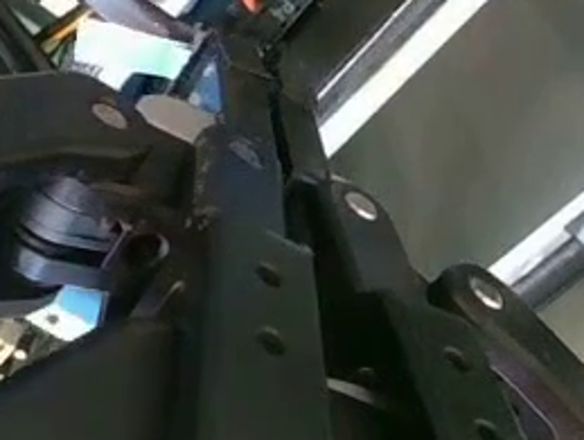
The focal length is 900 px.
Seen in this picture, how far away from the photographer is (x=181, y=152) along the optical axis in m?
0.118

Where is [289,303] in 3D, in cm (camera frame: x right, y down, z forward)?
(0.0, 0.8, 8.9)

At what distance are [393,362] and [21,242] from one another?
0.045 meters

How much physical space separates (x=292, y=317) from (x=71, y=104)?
0.042 m

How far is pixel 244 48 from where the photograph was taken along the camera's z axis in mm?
149

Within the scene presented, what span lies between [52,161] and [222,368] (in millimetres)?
38

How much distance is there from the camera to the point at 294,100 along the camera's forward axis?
0.147 metres

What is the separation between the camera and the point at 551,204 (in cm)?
17.3

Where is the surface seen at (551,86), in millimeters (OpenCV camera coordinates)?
(63, -33, 225)

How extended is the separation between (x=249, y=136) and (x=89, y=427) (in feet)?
0.197

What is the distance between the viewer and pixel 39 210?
0.342ft

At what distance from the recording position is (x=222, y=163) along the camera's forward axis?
0.371 feet

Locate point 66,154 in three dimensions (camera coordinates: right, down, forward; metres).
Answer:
(-0.026, -0.008, 0.103)

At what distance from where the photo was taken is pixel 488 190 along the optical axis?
227 millimetres

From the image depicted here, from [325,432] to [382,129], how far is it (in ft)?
0.766

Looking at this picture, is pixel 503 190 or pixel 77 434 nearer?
pixel 77 434

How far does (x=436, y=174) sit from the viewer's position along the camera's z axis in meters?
0.255

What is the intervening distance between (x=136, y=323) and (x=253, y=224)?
1.9cm

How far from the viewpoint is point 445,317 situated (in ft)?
0.338
